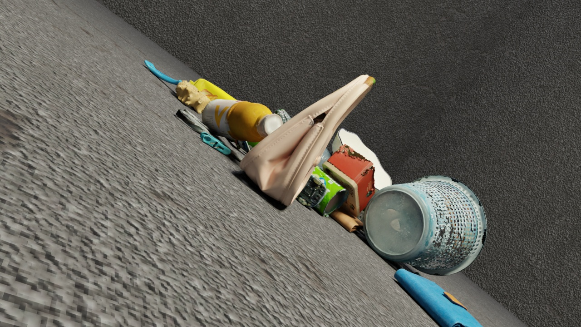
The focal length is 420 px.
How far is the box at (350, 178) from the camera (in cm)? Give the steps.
Edges: (323, 163), (371, 197)
Real span across the line of sight ≈ 12.4 cm
Apparent span = √((371 − 323)² + (197 − 163)²) = 59 px
Distance = focal length × real span / apparent span = 420 × 12.4 / 59 = 88.3 cm
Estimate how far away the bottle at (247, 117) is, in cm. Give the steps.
Edges: (201, 114), (282, 124)
Real span across the line of sight ≈ 13.9 cm
Apparent span = √((282 − 201)² + (124 − 114)²) = 82 px
Distance = focal length × real span / apparent span = 420 × 13.9 / 82 = 71.2 cm
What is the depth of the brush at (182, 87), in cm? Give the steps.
Edges: (144, 62), (205, 106)
Real span across the line of sight ≈ 17.4 cm
Apparent span = √((205 − 144)² + (106 − 62)²) = 75 px
Distance = focal length × real span / apparent span = 420 × 17.4 / 75 = 97.4 cm
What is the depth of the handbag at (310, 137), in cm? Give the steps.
Edges: (361, 75), (275, 199)
Real span across the line of sight ≈ 23.4 cm
Apparent span = √((361 − 275)² + (199 − 75)²) = 151 px
Distance = focal length × real span / apparent span = 420 × 23.4 / 151 = 65.1 cm
